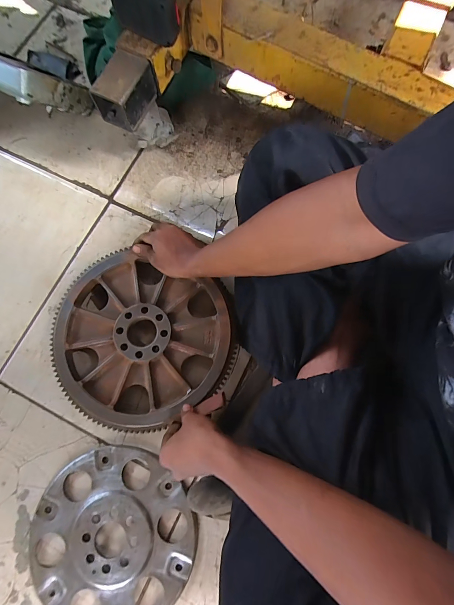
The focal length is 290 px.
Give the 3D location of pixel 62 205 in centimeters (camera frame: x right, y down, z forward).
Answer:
(-34.3, -20.2, 61.5)

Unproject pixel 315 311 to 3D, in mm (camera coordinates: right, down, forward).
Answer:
(125, 13, 415)

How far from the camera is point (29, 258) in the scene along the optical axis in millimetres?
587

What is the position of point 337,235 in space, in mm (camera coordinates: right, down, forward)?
(108, -66, 288)

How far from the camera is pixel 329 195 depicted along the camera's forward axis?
276 mm

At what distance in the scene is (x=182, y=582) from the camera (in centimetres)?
46.1

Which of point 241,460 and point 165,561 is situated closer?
point 241,460

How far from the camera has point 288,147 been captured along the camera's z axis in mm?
361

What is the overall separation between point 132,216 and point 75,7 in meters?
0.585

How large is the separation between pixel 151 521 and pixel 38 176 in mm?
698

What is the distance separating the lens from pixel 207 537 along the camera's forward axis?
1.569ft

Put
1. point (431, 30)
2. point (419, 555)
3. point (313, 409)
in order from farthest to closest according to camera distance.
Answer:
point (431, 30) → point (313, 409) → point (419, 555)

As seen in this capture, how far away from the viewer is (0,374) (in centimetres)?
53.7

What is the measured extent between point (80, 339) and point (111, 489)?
253 millimetres

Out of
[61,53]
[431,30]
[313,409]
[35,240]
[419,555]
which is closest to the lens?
[419,555]

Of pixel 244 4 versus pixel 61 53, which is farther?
pixel 61 53

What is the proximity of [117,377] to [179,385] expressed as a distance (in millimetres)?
107

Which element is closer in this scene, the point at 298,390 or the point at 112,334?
the point at 298,390

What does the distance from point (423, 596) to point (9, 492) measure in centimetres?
59.1

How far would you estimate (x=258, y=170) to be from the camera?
0.408 meters

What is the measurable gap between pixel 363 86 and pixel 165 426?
623 millimetres

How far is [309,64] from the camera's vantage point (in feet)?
1.537

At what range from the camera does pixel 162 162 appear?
0.630 meters
